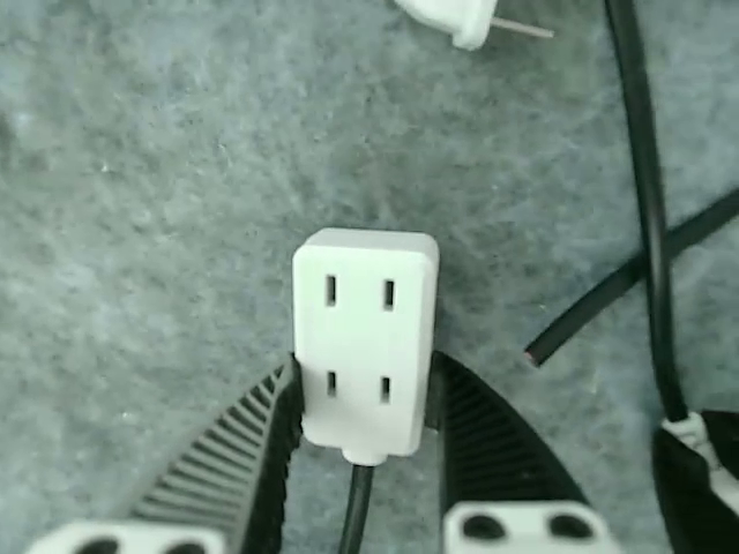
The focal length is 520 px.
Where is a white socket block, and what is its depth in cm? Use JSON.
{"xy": [366, 335], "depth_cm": 10.9}
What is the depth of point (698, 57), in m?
0.119
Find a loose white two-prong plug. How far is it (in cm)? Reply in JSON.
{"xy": [453, 17], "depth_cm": 10.3}
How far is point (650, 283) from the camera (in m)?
0.127
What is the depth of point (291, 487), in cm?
14.1
